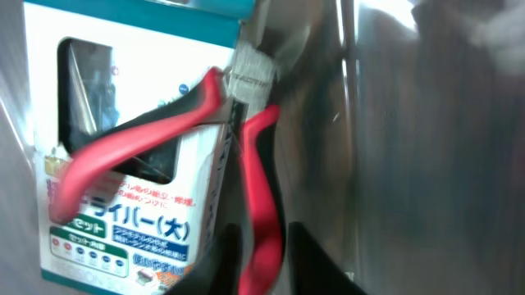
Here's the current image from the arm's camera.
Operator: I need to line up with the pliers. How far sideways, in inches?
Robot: 1.4 to the left
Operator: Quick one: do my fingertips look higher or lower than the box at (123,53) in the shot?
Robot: lower
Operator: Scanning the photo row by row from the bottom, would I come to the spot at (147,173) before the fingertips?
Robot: no
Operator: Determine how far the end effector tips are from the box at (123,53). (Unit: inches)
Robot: 3.2
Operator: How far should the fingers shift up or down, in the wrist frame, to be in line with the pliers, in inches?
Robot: 1.5 up
